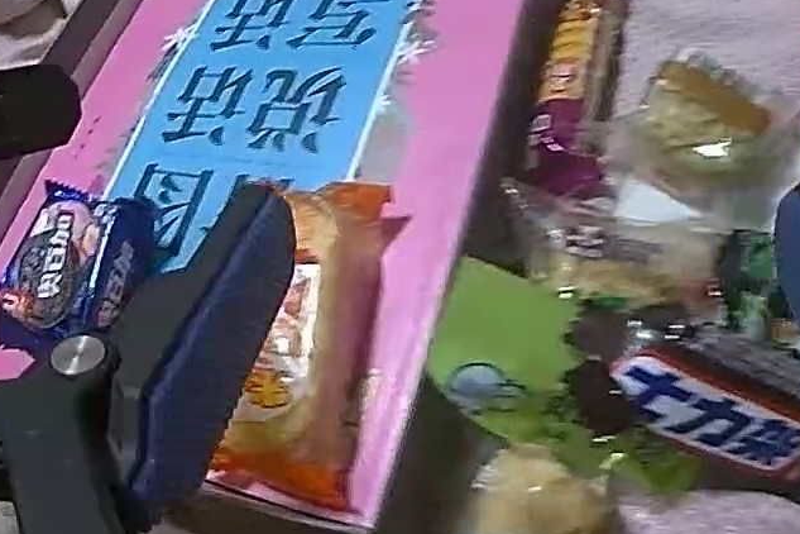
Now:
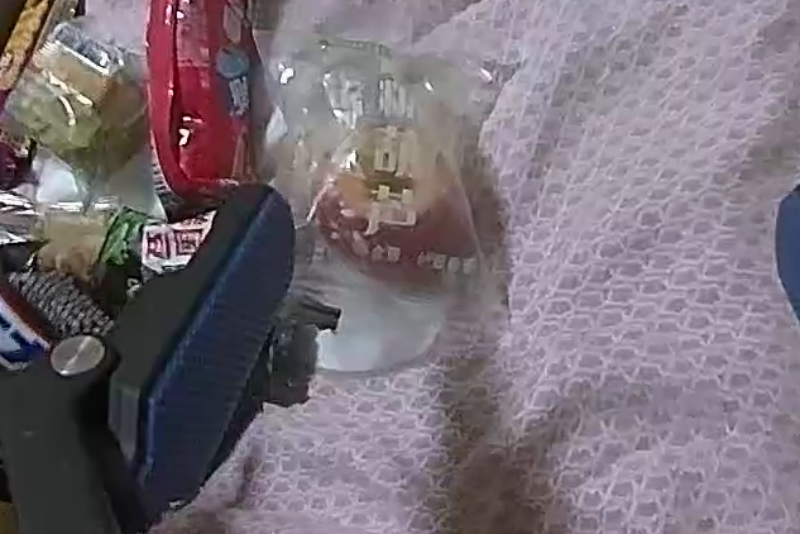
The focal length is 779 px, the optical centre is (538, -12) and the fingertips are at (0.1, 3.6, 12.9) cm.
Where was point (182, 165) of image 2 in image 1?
out of view
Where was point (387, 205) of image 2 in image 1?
out of view
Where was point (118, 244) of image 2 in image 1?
[760, 266]
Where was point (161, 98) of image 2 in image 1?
out of view
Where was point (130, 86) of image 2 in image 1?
[778, 119]
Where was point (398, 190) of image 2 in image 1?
out of view
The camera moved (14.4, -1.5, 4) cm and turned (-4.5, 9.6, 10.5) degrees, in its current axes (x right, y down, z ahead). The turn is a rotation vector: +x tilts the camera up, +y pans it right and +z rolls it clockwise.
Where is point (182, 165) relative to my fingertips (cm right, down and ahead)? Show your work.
Match in image 1: out of view, so can't triangulate
Depth ≈ 16.5 cm
Right of the camera ≈ -8.3 cm
Down from the camera ≈ 4.1 cm
Offset = (right, down, depth) - fingertips = (-8.3, 4.1, 16.5) - (0.1, 3.6, 12.9) = (-8.4, 0.5, 3.6) cm
Is that point where the fingertips would close? no
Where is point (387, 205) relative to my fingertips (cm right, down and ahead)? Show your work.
Match in image 1: out of view, so can't triangulate
Depth ≈ 14.7 cm
Right of the camera ≈ -3.0 cm
Down from the camera ≈ 4.3 cm
Offset = (right, down, depth) - fingertips = (-3.0, 4.3, 14.7) - (0.1, 3.6, 12.9) = (-3.1, 0.7, 1.8) cm
Is that point where the fingertips would close? no
